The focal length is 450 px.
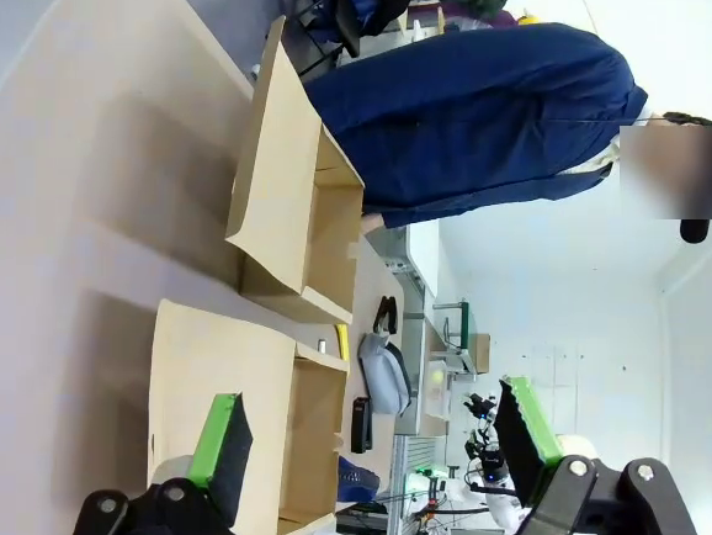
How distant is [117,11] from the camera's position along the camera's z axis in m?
0.336

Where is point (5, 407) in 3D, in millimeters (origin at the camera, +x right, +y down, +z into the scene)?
(-254, 99, 241)

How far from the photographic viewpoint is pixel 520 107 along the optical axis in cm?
76.7

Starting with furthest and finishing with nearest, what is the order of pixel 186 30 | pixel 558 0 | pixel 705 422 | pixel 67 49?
pixel 705 422, pixel 558 0, pixel 186 30, pixel 67 49

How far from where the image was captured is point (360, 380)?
0.957 m

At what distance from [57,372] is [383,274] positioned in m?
0.895

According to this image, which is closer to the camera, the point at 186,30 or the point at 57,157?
the point at 57,157

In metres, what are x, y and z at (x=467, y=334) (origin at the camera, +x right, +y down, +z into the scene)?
(0.617, 0.368, 2.401)

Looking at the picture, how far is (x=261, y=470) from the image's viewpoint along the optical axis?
0.414 metres

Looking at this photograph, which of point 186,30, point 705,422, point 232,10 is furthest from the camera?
point 705,422

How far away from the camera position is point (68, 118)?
11.88 inches

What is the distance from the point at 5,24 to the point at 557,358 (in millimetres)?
3746

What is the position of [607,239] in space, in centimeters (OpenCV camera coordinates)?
(195.7, -22.8, 309.8)

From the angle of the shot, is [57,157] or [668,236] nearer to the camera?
[57,157]

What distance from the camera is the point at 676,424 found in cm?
266.0

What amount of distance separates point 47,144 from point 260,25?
2.033m

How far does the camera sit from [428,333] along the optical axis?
2.266m

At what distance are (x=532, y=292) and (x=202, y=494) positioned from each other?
3846 millimetres

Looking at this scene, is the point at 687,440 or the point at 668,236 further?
the point at 668,236

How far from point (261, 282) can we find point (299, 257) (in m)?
0.061

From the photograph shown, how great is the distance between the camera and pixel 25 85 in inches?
10.10

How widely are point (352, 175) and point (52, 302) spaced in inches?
19.91

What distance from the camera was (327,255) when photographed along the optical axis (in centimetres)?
72.6
